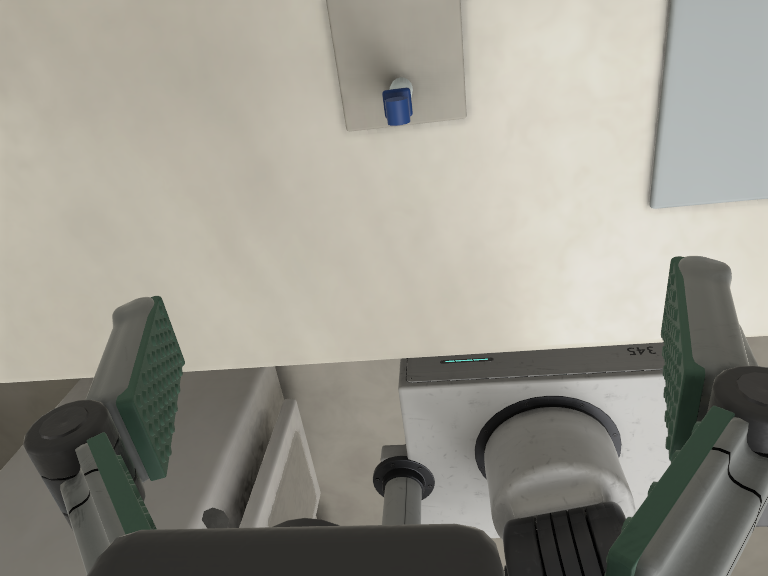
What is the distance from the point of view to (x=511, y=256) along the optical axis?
51.1 cm

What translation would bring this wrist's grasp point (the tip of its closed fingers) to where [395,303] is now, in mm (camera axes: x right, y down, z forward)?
(5, 8, 387)

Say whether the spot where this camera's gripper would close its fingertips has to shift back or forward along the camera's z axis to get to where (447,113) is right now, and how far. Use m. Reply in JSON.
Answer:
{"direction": "forward", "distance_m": 0.291}

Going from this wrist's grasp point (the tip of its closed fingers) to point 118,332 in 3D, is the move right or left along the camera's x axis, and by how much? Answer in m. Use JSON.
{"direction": "left", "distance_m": 0.076}

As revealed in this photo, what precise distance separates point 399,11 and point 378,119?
0.081 m

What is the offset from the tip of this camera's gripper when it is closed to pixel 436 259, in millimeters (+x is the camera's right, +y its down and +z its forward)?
(43, -34, 361)

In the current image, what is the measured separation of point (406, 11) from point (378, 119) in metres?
0.082

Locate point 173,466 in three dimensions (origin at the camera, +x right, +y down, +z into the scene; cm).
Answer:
(-50.4, 42.7, 132.5)

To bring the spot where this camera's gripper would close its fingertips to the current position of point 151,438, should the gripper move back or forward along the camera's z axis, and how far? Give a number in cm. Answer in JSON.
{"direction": "back", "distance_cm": 3.3}

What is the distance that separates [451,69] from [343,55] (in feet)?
0.279

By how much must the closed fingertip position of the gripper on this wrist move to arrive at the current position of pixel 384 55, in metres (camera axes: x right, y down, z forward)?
(-0.006, -0.188, 0.273)

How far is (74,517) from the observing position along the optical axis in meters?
0.100

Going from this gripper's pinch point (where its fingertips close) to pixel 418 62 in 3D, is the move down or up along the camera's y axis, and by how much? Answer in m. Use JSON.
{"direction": "up", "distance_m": 0.183}

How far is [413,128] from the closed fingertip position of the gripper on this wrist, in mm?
335

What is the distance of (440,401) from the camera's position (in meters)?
0.720

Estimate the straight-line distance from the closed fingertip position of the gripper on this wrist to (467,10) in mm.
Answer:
341

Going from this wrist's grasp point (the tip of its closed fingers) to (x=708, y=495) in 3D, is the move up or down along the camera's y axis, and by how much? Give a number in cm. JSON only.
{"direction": "down", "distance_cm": 2.4}

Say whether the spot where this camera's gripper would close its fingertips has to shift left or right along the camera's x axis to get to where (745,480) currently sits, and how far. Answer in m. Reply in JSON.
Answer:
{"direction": "right", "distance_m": 0.052}

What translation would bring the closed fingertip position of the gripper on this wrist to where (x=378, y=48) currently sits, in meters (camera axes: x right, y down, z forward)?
(-0.011, -0.193, 0.271)

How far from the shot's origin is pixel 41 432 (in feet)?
0.359
